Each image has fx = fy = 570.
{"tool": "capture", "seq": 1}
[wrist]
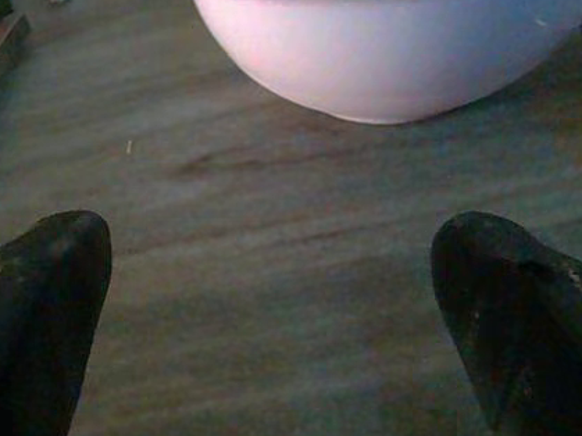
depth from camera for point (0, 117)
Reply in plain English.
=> Point (0, 117) is at a depth of 22.8 cm.
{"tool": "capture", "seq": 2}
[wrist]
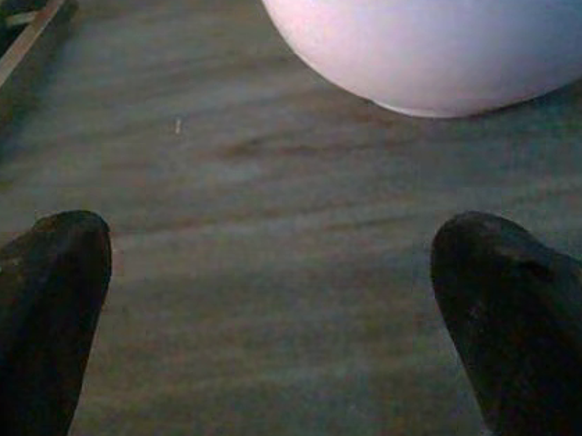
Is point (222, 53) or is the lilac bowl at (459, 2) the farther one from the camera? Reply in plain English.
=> Depth comparison of point (222, 53) and the lilac bowl at (459, 2): the farther is point (222, 53).
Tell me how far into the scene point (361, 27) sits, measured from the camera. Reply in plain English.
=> As far as I can tell, point (361, 27) is 15.9 cm from the camera.
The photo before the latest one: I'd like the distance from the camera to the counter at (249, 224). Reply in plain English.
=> The camera is separated from the counter at (249, 224) by 16.5 cm.
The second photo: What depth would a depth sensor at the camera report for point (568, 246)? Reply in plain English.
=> Measured from the camera, point (568, 246) is 15.2 cm away.
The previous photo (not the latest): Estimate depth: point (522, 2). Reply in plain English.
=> As far as I can tell, point (522, 2) is 14.6 cm from the camera.
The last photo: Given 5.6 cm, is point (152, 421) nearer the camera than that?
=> No.
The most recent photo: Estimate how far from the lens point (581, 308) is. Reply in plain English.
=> Along the camera's viewing axis, point (581, 308) is 7.0 cm out.
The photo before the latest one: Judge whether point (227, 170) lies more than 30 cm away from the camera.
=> No.
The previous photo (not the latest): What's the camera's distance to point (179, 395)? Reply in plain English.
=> Seen from the camera, point (179, 395) lies at a depth of 12.7 cm.
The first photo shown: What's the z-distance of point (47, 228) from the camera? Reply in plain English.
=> The camera depth at point (47, 228) is 8.3 cm.
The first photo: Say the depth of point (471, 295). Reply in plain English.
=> The depth of point (471, 295) is 9.0 cm.
